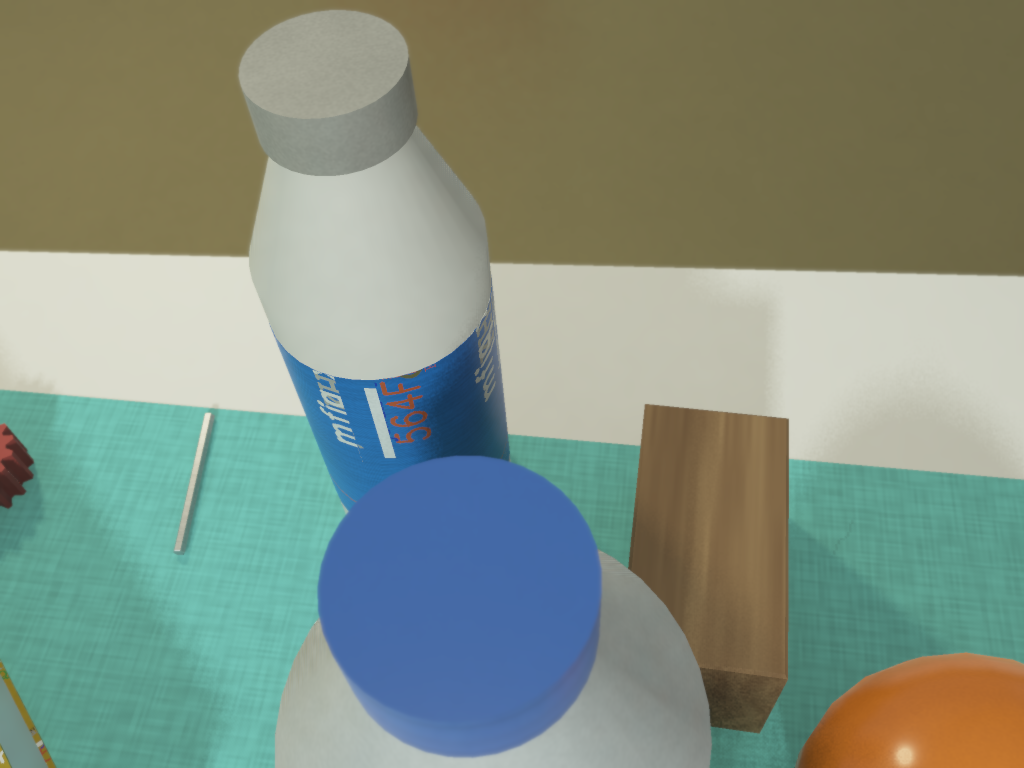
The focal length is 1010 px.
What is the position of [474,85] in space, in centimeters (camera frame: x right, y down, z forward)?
(-5.6, -44.6, 150.5)

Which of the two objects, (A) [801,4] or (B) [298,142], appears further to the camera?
(A) [801,4]

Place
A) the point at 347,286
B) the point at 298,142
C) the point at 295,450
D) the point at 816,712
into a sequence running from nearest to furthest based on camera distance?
1. the point at 298,142
2. the point at 347,286
3. the point at 816,712
4. the point at 295,450

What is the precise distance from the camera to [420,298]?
0.655ft

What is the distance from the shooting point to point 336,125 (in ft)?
0.559

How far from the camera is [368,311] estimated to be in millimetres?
198

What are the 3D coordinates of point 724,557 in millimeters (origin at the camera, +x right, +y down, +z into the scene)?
(50, 41, 236)

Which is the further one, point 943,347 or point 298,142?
point 943,347

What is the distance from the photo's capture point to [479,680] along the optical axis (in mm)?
100

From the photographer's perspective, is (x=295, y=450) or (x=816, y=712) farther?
(x=295, y=450)

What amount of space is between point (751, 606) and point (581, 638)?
0.138 m

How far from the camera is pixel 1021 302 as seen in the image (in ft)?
1.079

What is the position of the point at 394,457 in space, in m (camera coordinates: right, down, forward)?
(-0.028, 0.017, 0.239)

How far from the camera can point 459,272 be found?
0.204 m

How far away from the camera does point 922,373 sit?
0.315m

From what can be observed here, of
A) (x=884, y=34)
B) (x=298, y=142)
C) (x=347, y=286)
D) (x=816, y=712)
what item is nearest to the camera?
(x=298, y=142)

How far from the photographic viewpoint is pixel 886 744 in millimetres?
192

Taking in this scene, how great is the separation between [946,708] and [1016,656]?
0.086m

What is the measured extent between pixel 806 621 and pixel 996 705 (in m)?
0.081

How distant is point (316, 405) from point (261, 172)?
126.7cm

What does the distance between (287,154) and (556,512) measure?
0.097m

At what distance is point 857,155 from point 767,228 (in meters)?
0.191

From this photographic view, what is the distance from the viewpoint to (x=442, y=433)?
0.236m
